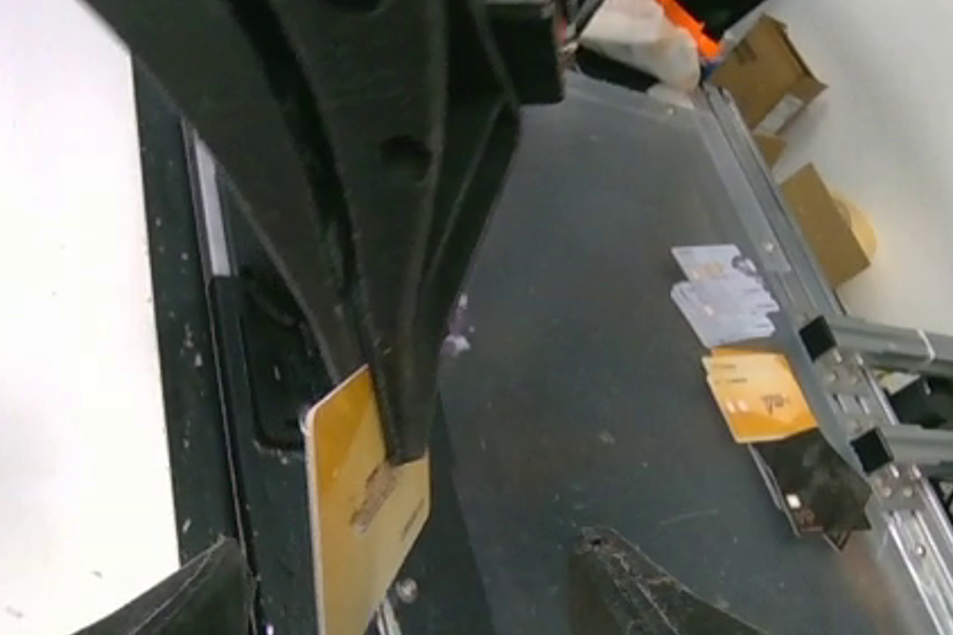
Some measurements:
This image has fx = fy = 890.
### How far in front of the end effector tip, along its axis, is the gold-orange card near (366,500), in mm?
25

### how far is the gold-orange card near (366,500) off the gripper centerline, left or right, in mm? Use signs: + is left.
10

